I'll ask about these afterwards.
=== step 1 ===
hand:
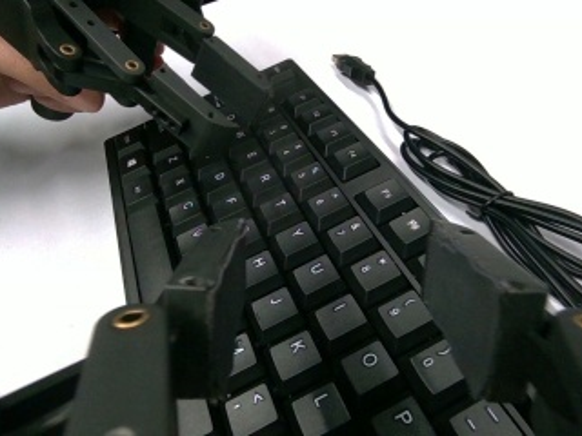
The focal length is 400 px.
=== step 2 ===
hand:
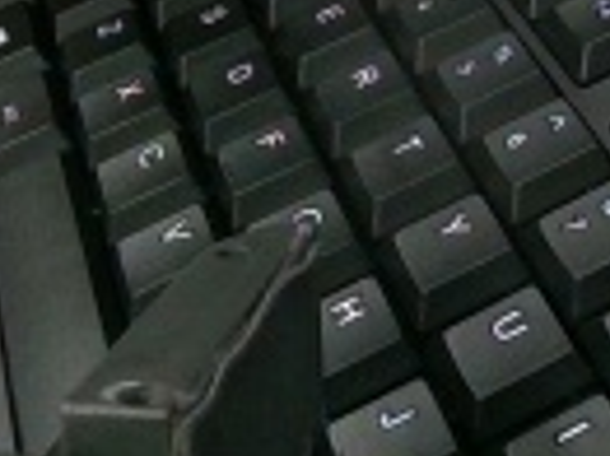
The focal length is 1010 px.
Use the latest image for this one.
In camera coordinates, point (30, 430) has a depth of 5.7 inches.
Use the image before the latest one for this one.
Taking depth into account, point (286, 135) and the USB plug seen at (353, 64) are 3.3 inches apart.
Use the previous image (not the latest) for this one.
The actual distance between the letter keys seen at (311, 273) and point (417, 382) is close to 2.0 inches.
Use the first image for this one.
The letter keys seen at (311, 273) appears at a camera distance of 5.7 inches.
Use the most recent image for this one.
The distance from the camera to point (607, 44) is 6.1 inches.
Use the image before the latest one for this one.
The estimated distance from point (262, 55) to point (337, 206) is 7.2 inches.
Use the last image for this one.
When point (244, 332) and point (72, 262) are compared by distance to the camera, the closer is point (244, 332).
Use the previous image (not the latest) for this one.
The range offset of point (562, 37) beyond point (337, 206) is 2.9 inches.
